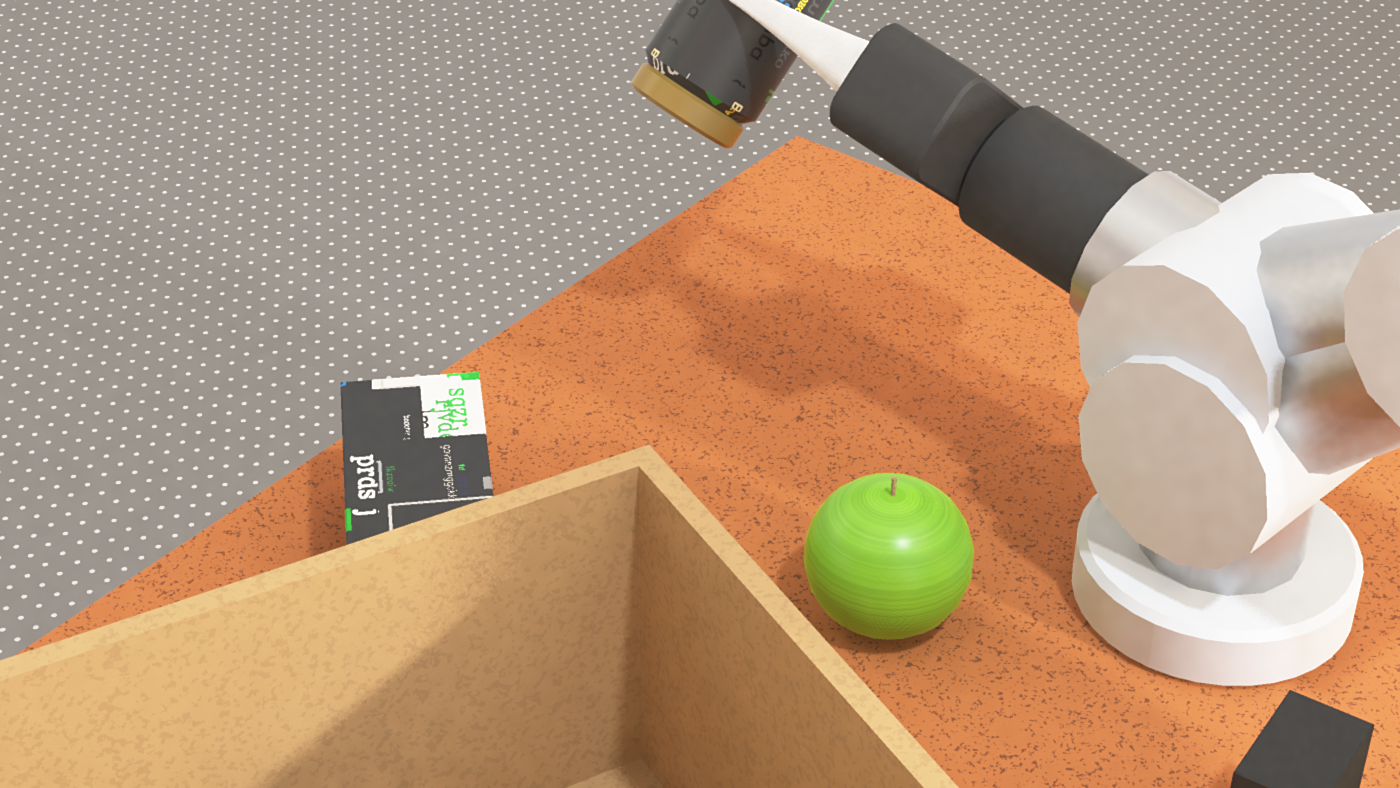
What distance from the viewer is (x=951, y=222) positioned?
1.465 m

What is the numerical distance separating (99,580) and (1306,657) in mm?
1411

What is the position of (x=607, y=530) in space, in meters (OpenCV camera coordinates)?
(-0.038, 0.057, 1.000)

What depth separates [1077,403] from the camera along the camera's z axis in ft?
4.317

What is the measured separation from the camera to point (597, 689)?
104.9 cm

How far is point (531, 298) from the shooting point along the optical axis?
8.684 ft

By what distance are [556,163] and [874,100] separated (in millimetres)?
1785

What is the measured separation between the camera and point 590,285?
4.612 ft

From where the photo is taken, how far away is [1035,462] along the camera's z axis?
4.175 ft

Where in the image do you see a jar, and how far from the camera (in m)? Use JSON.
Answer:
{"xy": [717, 65], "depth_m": 1.218}

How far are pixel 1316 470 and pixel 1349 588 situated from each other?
9.6cm

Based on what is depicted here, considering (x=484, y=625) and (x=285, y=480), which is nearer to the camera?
(x=484, y=625)

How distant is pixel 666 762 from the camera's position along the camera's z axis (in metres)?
1.061

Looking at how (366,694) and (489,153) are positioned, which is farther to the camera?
(489,153)

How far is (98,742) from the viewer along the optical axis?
92.2 centimetres

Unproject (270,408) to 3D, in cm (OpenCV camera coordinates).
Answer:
(-44.2, 1.5, 247.8)

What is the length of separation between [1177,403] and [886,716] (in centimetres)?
26.9

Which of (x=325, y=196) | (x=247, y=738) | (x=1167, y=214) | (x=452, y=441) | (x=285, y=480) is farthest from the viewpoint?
(x=325, y=196)
